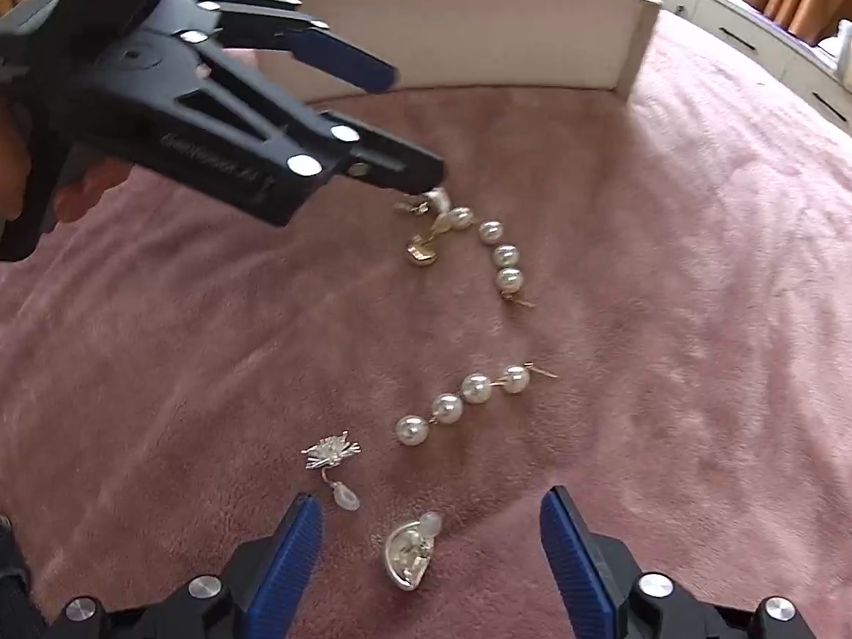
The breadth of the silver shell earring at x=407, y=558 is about 18 millimetres.
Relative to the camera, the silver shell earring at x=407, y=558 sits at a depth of 149 millimetres.
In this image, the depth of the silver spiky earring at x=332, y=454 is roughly 163 millimetres.
